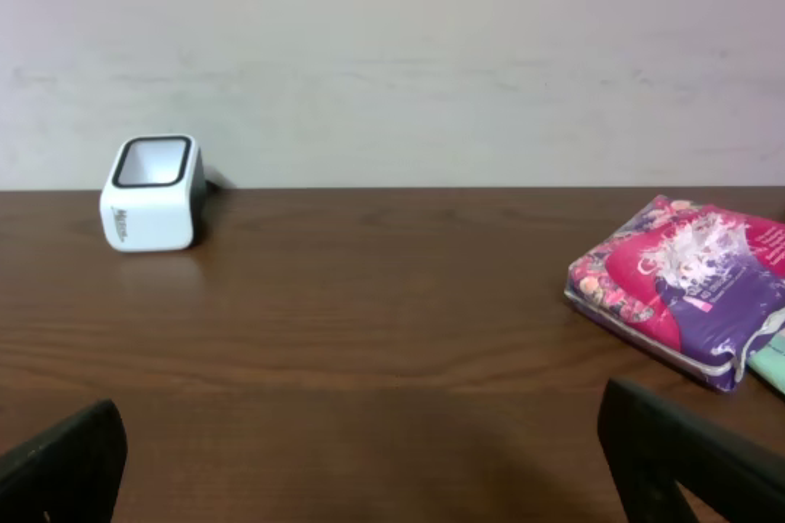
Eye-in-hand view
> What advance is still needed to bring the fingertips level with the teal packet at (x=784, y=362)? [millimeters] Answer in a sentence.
The along-axis distance from the fingertips to the teal packet at (x=784, y=362) works out to 179 millimetres.
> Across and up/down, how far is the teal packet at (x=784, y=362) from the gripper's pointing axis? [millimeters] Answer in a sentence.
To center the teal packet at (x=784, y=362) on the tool axis, the gripper moves 282 millimetres to the right and 116 millimetres down.
